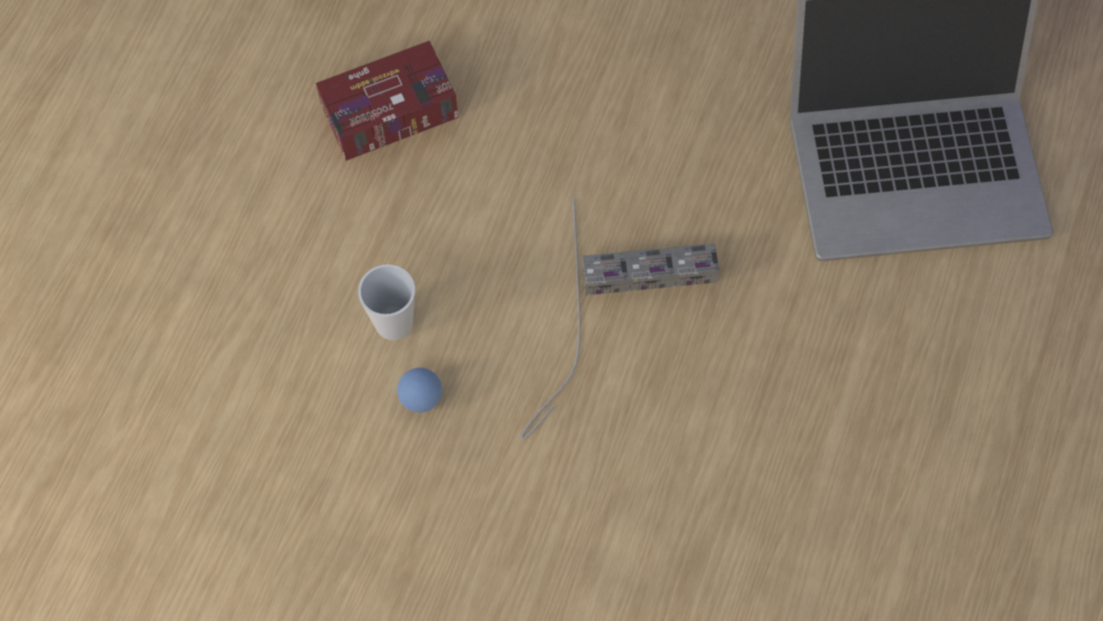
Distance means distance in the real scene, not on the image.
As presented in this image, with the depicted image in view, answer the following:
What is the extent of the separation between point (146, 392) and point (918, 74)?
1098 mm

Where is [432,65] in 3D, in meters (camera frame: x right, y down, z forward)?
(-0.161, -0.329, 2.172)

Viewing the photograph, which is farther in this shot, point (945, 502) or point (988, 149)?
point (988, 149)

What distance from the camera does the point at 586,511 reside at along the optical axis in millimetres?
1994

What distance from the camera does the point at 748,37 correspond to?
7.423 ft

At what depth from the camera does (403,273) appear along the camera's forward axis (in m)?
2.009

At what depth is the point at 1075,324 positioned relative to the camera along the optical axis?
6.866ft

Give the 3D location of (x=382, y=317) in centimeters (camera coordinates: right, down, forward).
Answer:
(-20.8, 0.8, 198.8)

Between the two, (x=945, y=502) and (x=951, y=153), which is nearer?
(x=945, y=502)

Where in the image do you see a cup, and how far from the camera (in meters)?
(388, 298), 2.079 meters

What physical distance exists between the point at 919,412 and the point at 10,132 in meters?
1.270

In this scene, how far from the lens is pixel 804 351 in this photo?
6.817ft

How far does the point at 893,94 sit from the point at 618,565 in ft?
2.450

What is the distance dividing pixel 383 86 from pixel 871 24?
2.131 feet

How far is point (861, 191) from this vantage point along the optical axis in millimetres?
2153

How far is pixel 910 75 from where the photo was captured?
2167mm

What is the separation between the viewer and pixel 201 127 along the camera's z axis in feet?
7.238

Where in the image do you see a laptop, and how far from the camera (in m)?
[914,125], 2.193 m
